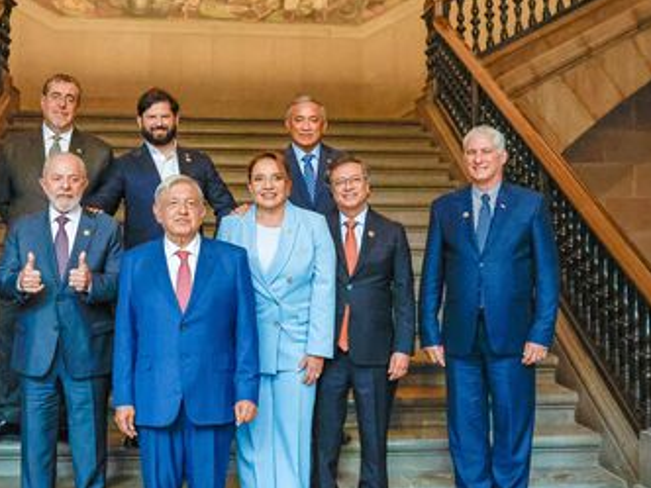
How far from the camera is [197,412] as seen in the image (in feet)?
9.91

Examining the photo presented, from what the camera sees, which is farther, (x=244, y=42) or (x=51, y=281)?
(x=244, y=42)

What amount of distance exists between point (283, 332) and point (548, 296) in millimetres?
971

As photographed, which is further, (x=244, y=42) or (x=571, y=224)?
(x=244, y=42)

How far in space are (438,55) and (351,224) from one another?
422cm

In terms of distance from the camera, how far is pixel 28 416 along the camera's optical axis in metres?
3.20

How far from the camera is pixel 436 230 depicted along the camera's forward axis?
11.7 ft

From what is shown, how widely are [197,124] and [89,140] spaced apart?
12.4 ft

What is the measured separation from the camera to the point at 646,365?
4.01 metres

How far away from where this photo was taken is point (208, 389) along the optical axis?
3031 mm

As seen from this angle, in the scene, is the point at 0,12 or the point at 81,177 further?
the point at 0,12

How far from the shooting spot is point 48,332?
125 inches

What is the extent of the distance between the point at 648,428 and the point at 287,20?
7.05 metres

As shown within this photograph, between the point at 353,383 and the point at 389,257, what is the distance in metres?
0.49

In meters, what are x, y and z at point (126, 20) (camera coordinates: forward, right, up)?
(9.68, -2.12, 2.39)

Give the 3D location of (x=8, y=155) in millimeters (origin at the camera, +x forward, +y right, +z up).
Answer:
(4016, -1412, 394)

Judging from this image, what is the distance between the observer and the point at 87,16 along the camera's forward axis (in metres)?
9.57

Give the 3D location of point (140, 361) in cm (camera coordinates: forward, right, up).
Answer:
(304, -62, -39)

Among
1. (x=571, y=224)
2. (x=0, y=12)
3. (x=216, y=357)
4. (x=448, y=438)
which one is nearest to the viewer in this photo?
(x=216, y=357)

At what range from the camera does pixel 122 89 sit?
9738mm

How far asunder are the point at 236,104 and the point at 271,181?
6854 mm

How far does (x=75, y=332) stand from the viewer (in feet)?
10.5

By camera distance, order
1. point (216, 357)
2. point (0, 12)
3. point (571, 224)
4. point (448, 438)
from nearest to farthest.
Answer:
point (216, 357) < point (448, 438) < point (571, 224) < point (0, 12)
